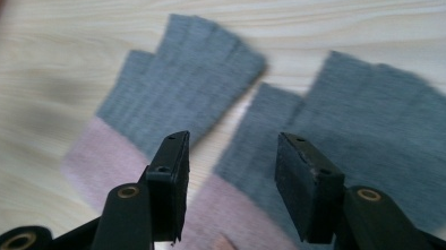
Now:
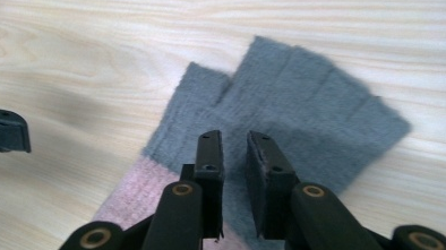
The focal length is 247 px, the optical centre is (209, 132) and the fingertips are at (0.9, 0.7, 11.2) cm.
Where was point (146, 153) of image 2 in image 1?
[99, 115]
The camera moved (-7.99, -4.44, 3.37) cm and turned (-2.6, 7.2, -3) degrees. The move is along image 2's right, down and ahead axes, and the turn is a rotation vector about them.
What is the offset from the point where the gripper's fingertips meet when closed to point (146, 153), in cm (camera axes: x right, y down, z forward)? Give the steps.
Same point in image 1: (99, 115)
Lens distortion: small
Corrected for the turn = (99, 115) rotated by (2.6, -7.2, 3) degrees = (60, 95)
Disparity in x = 60 − 146 = -86 px
Pixels from centre = 60 − 209 = -149 px
Depth = (focal length × move right − pixels from centre × move ahead) / disparity = (247 × (-7.99) − (-149) × 3.37) / (-86) = (-1973.53 − (-502.13)) / (-86) = -1471.4 / (-86) = 17.1 cm
Right of the camera = (x − centre x) × depth / focal length = (146 − 209) × 17.1 / 247 = -4.4 cm
Down from the camera = (y − centre y) × depth / focal length = (153 − 132) × 17.1 / 247 = 1.5 cm
Offset = (right, down, depth) − fingertips = (-4.4, 1.5, 17.1) − (0.9, 0.7, 11.2) = (-5.3, 0.8, 5.9) cm
If I closed now, would that point be between the fingertips? no
